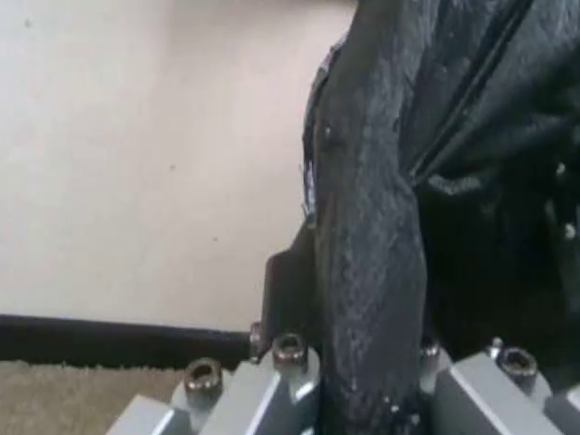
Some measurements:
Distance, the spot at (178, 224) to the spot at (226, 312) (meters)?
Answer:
~0.130 meters
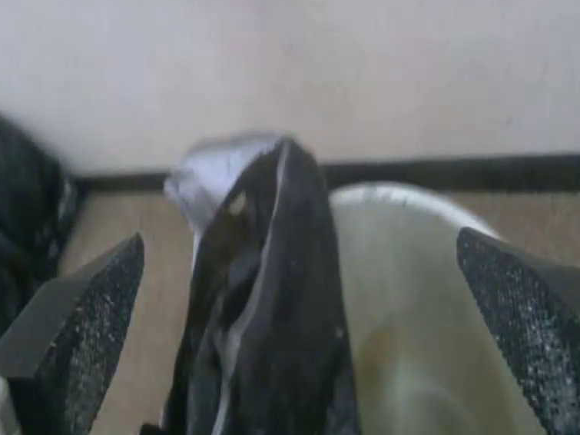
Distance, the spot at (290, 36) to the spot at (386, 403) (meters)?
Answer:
~0.377 meters
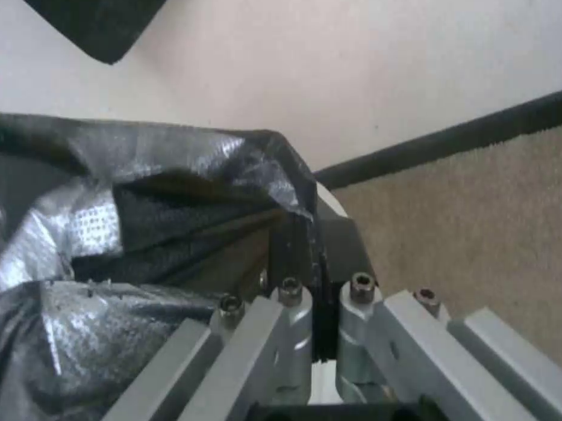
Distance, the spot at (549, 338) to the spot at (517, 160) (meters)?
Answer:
~0.220 meters
